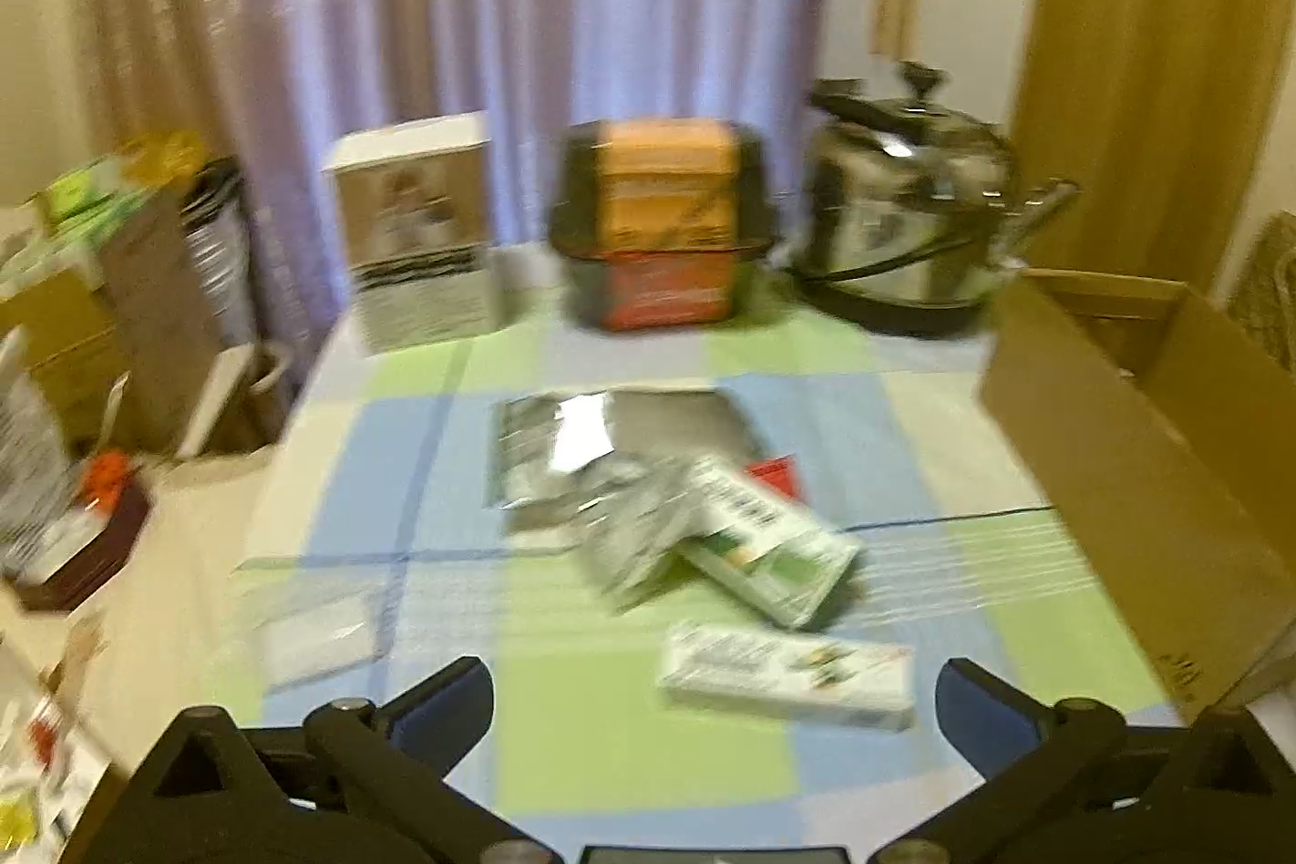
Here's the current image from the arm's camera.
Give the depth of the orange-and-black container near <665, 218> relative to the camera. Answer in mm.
502 millimeters
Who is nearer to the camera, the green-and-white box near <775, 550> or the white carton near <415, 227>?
the green-and-white box
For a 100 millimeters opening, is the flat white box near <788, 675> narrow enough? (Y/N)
Y
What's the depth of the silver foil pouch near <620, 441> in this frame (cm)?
41.7 centimeters
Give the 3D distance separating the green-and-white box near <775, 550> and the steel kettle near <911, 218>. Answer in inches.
13.8 inches
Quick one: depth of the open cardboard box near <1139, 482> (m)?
0.362 meters
